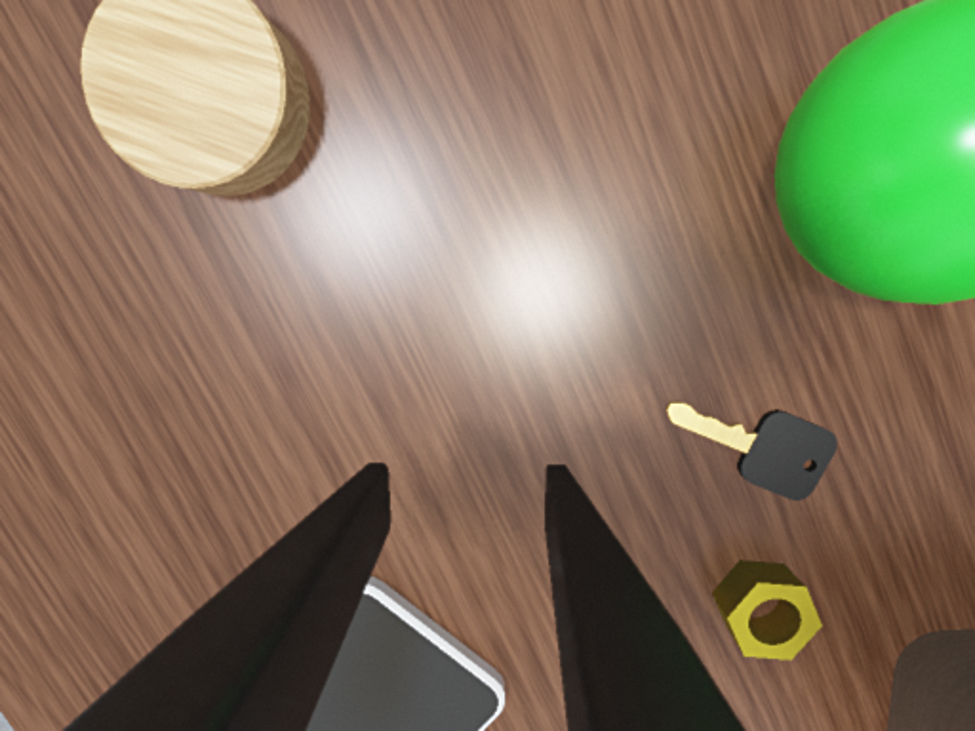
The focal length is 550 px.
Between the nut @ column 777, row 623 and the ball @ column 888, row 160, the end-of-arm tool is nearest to the ball.
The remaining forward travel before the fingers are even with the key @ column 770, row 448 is 5.5 cm.
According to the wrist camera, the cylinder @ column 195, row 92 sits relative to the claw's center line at 9.2 cm up.
